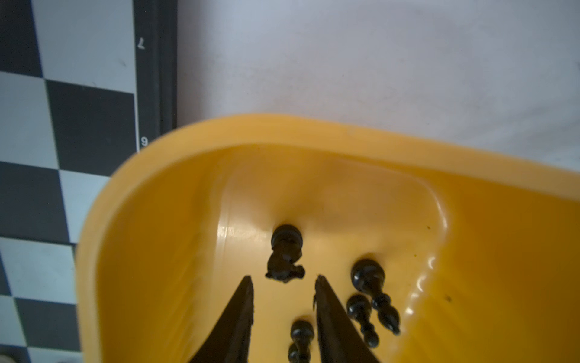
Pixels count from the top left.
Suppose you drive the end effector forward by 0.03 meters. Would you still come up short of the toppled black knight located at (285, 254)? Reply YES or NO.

NO

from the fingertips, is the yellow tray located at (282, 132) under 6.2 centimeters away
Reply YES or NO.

NO

